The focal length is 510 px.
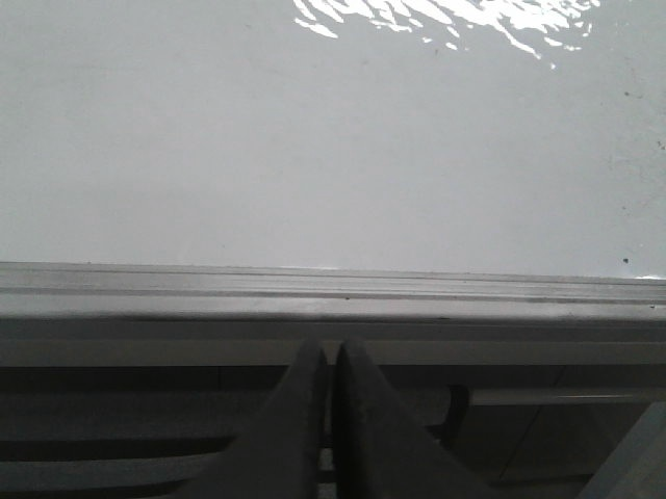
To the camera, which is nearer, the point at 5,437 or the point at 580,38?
the point at 580,38

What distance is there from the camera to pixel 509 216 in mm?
219

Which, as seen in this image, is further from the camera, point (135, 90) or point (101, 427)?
point (101, 427)

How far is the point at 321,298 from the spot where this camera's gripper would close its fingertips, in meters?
0.08

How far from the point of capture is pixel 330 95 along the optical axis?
20.9 centimetres

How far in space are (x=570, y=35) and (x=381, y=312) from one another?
14.8cm

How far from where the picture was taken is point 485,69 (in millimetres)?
221

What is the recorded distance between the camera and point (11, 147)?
188 millimetres

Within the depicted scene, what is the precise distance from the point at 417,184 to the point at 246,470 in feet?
0.53

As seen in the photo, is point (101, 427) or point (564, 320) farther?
point (101, 427)

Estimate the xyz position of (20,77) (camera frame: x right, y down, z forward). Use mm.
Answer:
(-115, -55, 190)

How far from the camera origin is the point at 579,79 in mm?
228

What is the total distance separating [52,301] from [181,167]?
6.6 cm

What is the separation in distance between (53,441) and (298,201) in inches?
7.98

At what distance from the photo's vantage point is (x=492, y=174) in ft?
0.72

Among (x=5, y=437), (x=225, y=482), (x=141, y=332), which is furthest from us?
(x=5, y=437)

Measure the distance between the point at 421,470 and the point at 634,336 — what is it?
20.2 centimetres

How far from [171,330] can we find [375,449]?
5.41 inches

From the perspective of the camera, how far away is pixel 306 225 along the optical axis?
0.20 metres

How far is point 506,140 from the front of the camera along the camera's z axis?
0.723 ft

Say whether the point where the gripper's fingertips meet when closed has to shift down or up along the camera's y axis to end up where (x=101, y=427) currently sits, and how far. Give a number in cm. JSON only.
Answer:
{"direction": "down", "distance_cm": 7.5}

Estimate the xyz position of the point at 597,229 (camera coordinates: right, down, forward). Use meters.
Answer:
(0.115, 0.000, 0.225)

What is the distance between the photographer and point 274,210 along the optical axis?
0.20m

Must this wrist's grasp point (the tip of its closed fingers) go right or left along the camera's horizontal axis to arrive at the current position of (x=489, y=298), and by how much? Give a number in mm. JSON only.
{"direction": "right", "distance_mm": 65}

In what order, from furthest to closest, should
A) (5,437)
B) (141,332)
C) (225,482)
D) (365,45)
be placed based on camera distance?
(5,437), (365,45), (141,332), (225,482)

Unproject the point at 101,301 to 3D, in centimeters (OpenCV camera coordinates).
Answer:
(-8.4, 2.7, 18.7)

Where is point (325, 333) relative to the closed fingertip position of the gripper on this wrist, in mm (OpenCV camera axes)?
(-3, 8, 87)
